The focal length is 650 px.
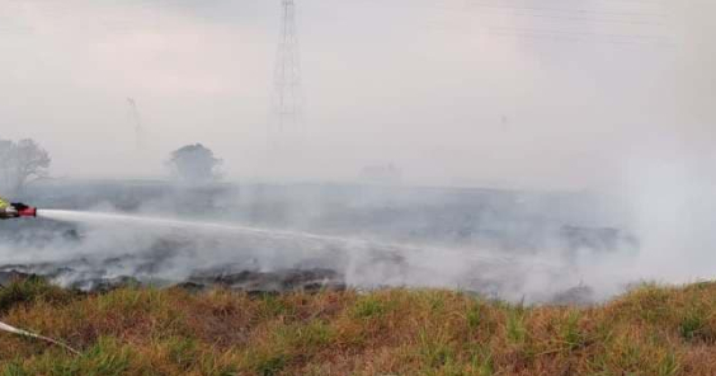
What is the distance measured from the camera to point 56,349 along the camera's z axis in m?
5.85

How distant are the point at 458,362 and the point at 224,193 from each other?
70262mm

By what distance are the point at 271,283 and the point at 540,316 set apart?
750 centimetres

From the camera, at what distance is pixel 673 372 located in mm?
5527

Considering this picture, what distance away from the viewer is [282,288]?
42.1 ft

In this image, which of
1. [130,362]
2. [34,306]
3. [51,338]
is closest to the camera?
[130,362]

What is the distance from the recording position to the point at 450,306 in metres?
7.85

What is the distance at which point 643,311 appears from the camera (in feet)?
26.7

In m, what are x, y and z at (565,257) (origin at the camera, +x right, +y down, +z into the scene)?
(7.56, 2.58, 24.99)

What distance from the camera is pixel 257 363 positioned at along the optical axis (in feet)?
19.6

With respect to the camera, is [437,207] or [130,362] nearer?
[130,362]

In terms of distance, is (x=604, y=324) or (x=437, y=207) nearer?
(x=604, y=324)

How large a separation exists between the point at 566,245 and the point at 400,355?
25.3 metres

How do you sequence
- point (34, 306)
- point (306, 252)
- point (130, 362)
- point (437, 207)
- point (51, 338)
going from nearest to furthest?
point (130, 362) → point (51, 338) → point (34, 306) → point (306, 252) → point (437, 207)

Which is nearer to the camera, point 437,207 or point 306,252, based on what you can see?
point 306,252

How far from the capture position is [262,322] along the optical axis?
821cm

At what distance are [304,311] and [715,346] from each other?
4718mm

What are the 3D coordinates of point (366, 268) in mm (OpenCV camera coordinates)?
(165, 2091, 16881)

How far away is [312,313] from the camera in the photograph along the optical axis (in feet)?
28.5

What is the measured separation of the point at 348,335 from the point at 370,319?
60 cm

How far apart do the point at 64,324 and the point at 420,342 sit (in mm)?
3825

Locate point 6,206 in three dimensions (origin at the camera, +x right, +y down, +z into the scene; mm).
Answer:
(-4125, 223, 7282)

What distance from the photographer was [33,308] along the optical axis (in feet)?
24.8
